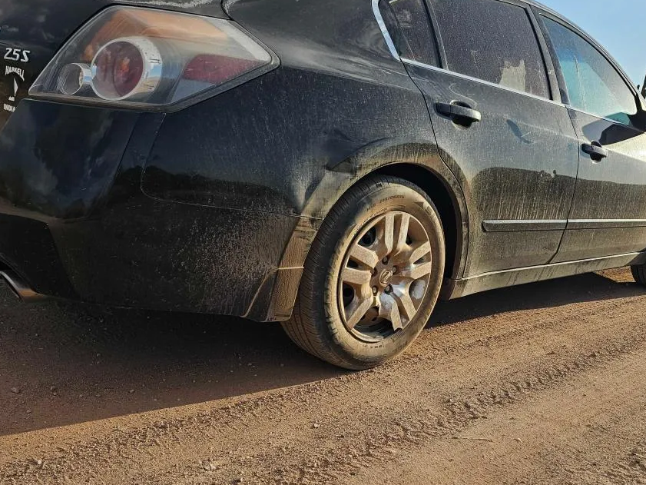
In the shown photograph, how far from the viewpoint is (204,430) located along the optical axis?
2.27 m

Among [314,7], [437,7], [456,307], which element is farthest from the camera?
[456,307]

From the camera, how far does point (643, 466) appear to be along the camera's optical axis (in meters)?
2.20

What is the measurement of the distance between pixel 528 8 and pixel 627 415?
7.21ft

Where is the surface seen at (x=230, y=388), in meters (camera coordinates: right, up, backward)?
(-0.34, -0.53, -2.61)

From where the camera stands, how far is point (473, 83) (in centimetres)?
311

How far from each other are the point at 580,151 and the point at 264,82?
2.05m

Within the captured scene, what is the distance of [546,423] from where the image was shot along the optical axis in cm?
252

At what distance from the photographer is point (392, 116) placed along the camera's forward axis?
8.67 ft

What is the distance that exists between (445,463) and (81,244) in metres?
1.28

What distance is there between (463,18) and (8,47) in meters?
1.93

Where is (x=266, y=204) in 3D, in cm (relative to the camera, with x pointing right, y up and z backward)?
(-18, 12, -230)

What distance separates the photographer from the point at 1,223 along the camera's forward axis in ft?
7.38

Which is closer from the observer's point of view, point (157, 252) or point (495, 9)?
point (157, 252)

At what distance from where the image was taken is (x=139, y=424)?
89.9 inches

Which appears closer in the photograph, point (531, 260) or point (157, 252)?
point (157, 252)

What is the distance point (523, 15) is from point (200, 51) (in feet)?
6.98

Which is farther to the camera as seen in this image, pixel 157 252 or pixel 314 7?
pixel 314 7

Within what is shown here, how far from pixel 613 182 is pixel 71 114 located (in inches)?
119

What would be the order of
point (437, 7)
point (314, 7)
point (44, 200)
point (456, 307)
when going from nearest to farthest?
point (44, 200), point (314, 7), point (437, 7), point (456, 307)

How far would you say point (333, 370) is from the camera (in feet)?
9.35

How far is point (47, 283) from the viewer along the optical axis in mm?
2236

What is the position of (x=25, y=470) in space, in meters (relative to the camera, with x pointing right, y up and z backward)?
(-0.80, -0.62, -1.96)
